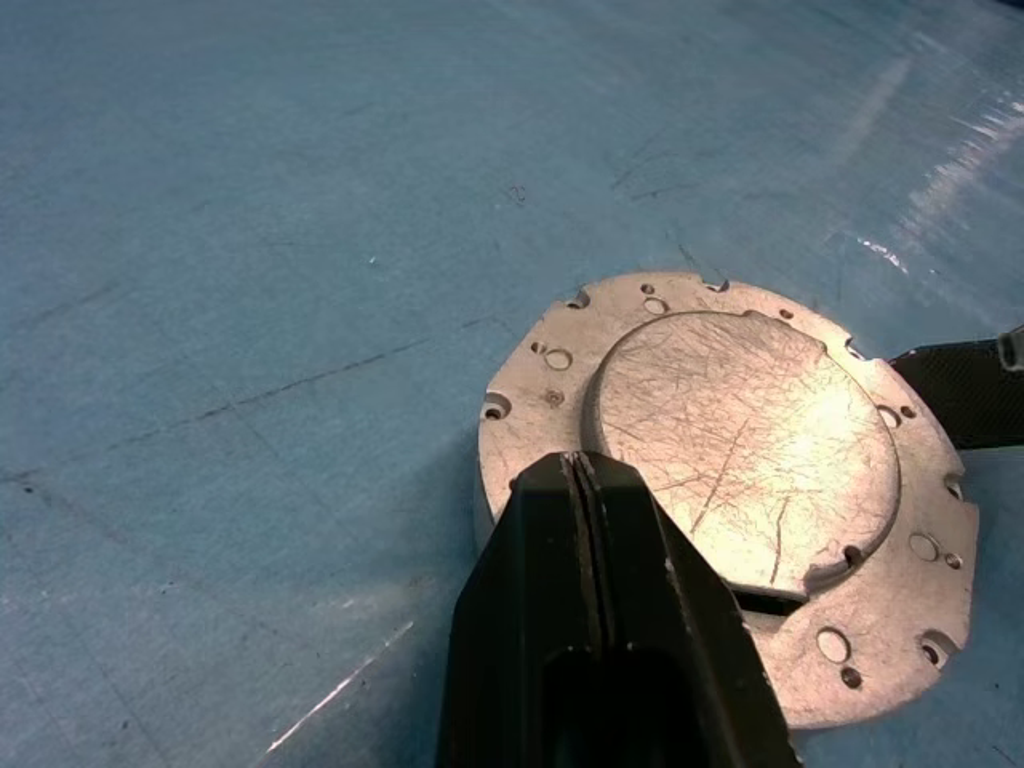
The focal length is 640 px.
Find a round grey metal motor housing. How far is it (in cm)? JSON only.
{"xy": [788, 448], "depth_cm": 10.9}
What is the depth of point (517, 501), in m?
0.079
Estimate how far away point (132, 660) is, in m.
0.107
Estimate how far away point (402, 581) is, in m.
0.125
